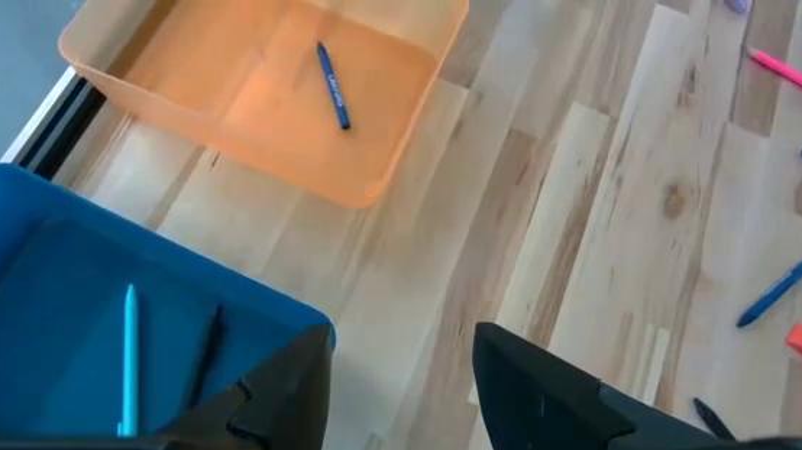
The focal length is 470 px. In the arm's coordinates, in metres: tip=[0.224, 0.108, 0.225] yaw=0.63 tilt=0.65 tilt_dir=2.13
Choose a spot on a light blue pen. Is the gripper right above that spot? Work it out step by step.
Light blue pen: pixel (128, 424)
Going straight down, the gripper lands at: (366, 388)
Offset right in the image ≈ -0.162 m
Offset up in the image ≈ -0.024 m
Image right, in the arm's axes = (cos(yaw), sin(yaw)) = (cos(0.63), sin(0.63)) = (0.808, 0.589)
Image up, in the arm's axes = (-sin(yaw), cos(yaw)) = (-0.589, 0.808)
Move = offset right × image right + offset up × image up = -0.162 × (0.808, 0.589) + (-0.024) × (-0.589, 0.808) = (-0.117, -0.115) m
New position = tip + move = (0.224, 0.108) + (-0.117, -0.115) = (0.107, -0.007) m
Length of the move = √((-0.117)² + (-0.115)²) = 0.164 m
Lined up (within 0.02 m)? 0.164 ≥ 0.02, so no
